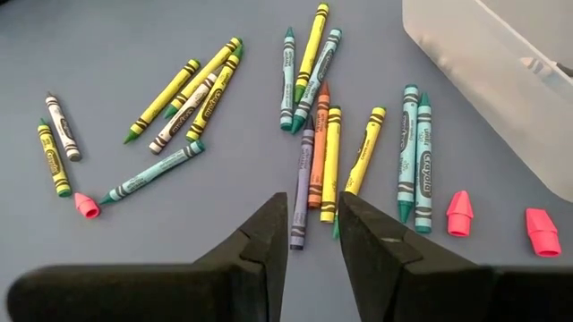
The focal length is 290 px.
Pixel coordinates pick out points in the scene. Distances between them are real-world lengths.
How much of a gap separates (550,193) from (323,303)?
140 millimetres

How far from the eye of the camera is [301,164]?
194 mm

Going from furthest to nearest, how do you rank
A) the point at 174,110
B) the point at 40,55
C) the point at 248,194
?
the point at 40,55 → the point at 174,110 → the point at 248,194

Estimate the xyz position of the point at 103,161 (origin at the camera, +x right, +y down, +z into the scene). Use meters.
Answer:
(-0.151, 0.002, 0.240)

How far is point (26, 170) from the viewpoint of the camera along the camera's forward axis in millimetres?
256

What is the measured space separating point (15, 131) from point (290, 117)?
0.272 m

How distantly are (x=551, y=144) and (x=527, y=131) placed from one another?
0.52 inches

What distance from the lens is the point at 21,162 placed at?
0.857ft

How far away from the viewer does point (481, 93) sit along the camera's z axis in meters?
0.171

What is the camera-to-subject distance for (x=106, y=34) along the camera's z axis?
298 millimetres

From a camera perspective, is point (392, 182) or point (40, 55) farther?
point (40, 55)

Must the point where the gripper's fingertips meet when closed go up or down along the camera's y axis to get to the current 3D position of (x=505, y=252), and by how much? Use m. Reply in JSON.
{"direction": "down", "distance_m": 0.032}

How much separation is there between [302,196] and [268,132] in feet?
0.185

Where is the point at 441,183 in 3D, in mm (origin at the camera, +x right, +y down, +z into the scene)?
(93, 15, 175)

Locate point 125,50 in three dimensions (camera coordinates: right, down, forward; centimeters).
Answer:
(-15.6, -10.6, 28.2)

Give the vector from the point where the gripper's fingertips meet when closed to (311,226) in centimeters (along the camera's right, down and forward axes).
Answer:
(0.5, 2.4, 7.4)

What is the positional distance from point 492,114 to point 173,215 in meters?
0.217

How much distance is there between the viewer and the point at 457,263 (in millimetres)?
60

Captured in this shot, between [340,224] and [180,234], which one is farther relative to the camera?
[180,234]

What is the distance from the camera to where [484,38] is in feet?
0.472

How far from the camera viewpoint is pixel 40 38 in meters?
0.322

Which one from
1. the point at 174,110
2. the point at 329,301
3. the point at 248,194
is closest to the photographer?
the point at 329,301

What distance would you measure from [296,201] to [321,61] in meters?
0.107

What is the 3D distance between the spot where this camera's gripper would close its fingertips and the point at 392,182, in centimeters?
9.1

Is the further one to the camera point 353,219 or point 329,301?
point 329,301

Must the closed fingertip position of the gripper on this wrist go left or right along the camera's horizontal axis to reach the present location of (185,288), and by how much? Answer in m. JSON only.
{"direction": "left", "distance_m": 0.022}

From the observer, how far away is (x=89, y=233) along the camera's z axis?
0.717 feet
